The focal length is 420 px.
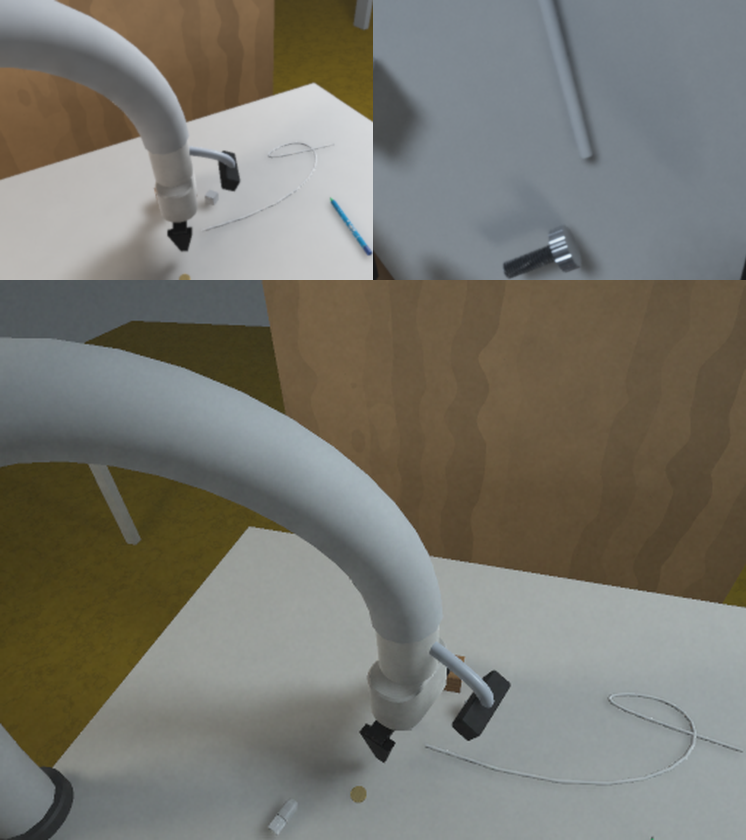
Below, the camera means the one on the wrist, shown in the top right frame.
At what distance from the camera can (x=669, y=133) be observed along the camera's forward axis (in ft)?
0.413

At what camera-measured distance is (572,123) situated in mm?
121

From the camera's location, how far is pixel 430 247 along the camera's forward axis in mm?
142

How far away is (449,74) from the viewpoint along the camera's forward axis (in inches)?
4.74

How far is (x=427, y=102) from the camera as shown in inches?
4.86

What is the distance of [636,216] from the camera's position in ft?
0.448

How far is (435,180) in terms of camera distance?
0.435 feet
